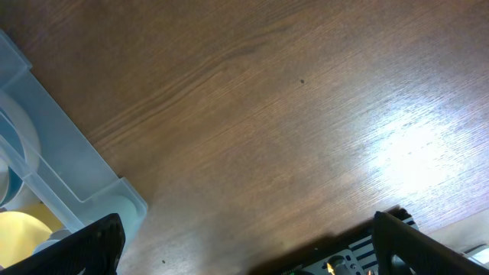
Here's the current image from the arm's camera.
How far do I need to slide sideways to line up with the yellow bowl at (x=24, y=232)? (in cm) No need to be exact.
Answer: left: 32
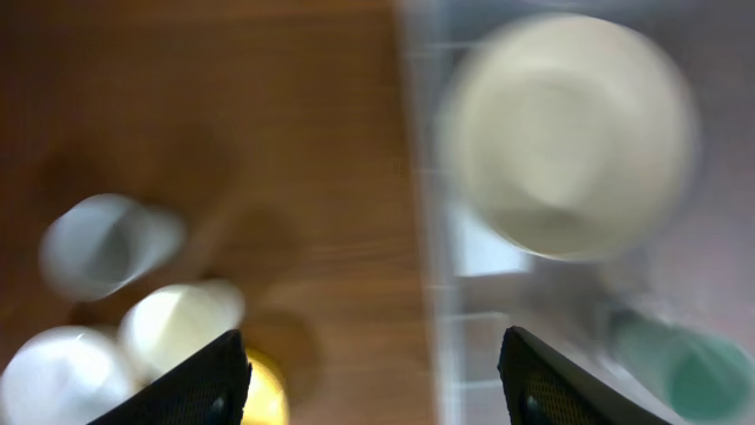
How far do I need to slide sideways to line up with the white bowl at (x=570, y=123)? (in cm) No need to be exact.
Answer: right: 19
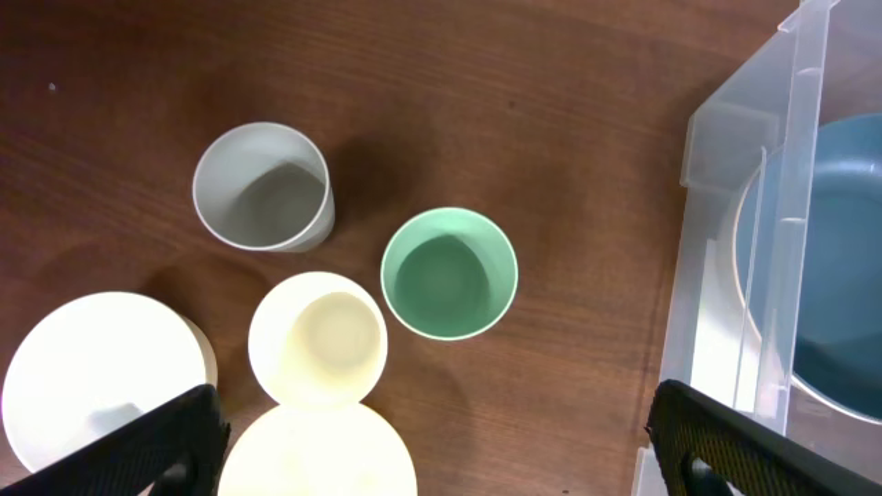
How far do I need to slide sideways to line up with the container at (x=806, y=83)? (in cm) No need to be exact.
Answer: right: 18
